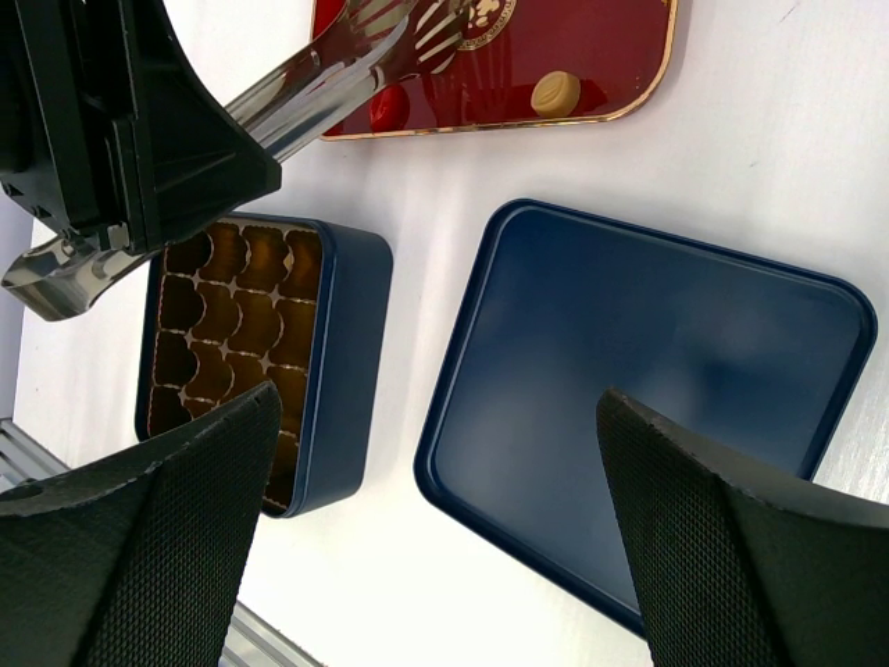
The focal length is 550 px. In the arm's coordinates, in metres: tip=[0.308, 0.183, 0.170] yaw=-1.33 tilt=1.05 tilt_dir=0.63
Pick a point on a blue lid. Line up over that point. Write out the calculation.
Blue lid: at (748, 348)
Spot straight below the gripper: (606, 383)
Offset right in the picture ≈ 0.064 m
Offset up in the picture ≈ 0.018 m
Picture right, in the arm's axes = (cos(yaw), sin(yaw)) = (cos(-1.33), sin(-1.33)) = (0.238, -0.971)
Picture up, in the arm's axes = (-sin(yaw), cos(yaw)) = (0.971, 0.238)
Move = offset right · picture right + offset up · picture up = 0.064 · (0.238, -0.971) + 0.018 · (0.971, 0.238) = (0.033, -0.058) m
Target = tip + move = (0.308, 0.183) + (0.033, -0.058) = (0.341, 0.125) m
Distance to move = √(0.033² + (-0.058)²) = 0.067 m
Lined up already (within 0.02 m)? 0.067 ≥ 0.02, so no
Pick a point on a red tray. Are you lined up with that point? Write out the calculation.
Red tray: at (613, 42)
Spot straight below the gripper: (606, 383)
Offset right in the picture ≈ 0.007 m
Offset up in the picture ≈ 0.174 m
Picture right, in the arm's axes = (cos(yaw), sin(yaw)) = (cos(-1.33), sin(-1.33)) = (0.238, -0.971)
Picture up, in the arm's axes = (-sin(yaw), cos(yaw)) = (0.971, 0.238)
Move = offset right · picture right + offset up · picture up = 0.007 · (0.238, -0.971) + 0.174 · (0.971, 0.238) = (0.171, 0.035) m
Target = tip + move = (0.308, 0.183) + (0.171, 0.035) = (0.479, 0.218) m
Distance to move = √(0.171² + 0.035²) = 0.175 m
Lined up (within 0.02 m)? 0.175 ≥ 0.02, so no
